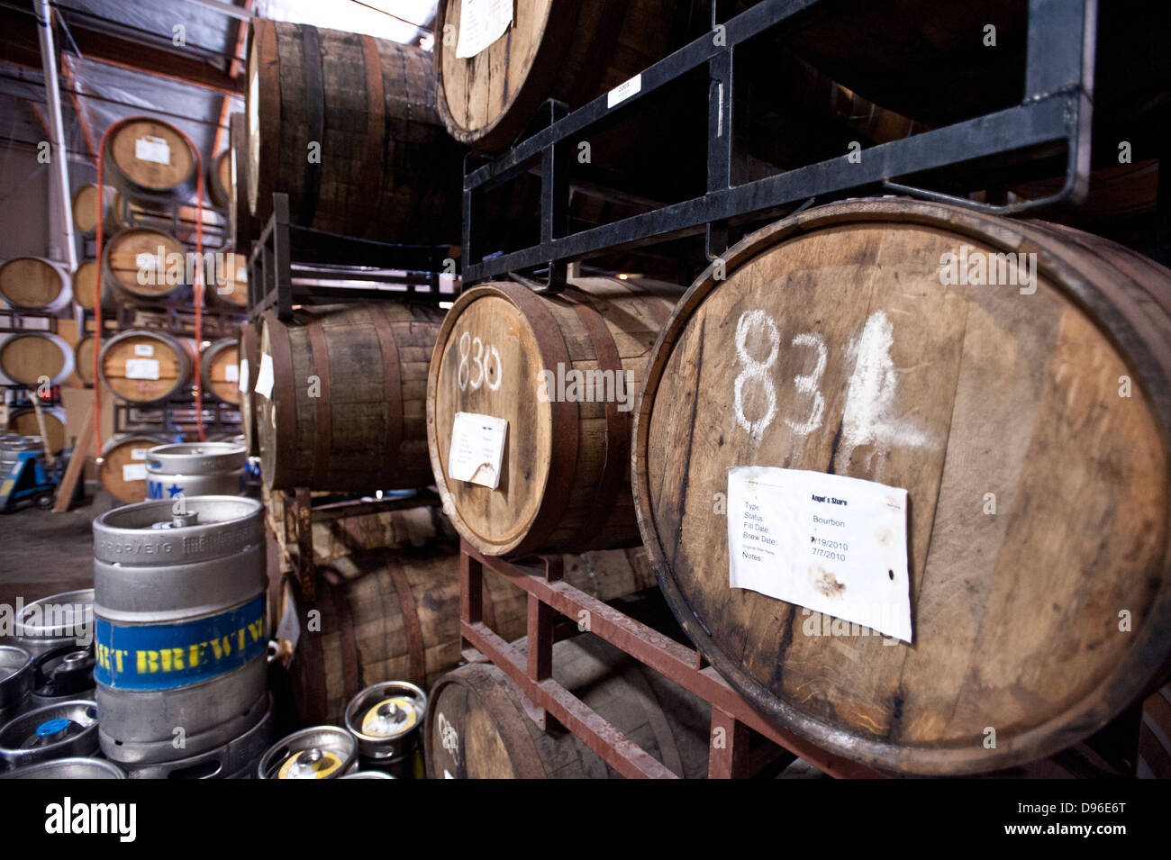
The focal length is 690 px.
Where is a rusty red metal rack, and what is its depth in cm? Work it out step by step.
Pixel: (631, 644)
Endpoints: (463, 594), (874, 777)
Span in pixels = √((874 - 463)² + (777 - 594)²) = 450 px
Real span ≈ 71.6 cm
Depth = focal length · real span / span in pixels = 690 · 71.6 / 450 = 109.8 cm
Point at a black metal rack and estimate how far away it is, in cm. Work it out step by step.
Pixel: (338, 262)
Endpoints: (249, 265), (455, 272)
Span in pixels = √((455 - 249)² + (272 - 265)²) = 206 px
Real span ≈ 64.2 cm
Depth = focal length · real span / span in pixels = 690 · 64.2 / 206 = 215.0 cm
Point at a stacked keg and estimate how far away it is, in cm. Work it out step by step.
Pixel: (183, 637)
Endpoints: (178, 499), (186, 777)
Span in pixels = √((186 - 178)² + (777 - 499)²) = 278 px
Real span ≈ 59.2 cm
Depth = focal length · real span / span in pixels = 690 · 59.2 / 278 = 146.9 cm
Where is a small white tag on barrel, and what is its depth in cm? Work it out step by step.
Pixel: (821, 543)
Endpoints: (730, 493), (910, 597)
Span in pixels = √((910 - 730)² + (597 - 493)²) = 208 px
Real span ≈ 22.5 cm
Depth = focal length · real span / span in pixels = 690 · 22.5 / 208 = 74.6 cm
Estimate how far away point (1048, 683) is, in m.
0.63
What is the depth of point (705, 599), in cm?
86.2
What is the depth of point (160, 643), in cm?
143.7
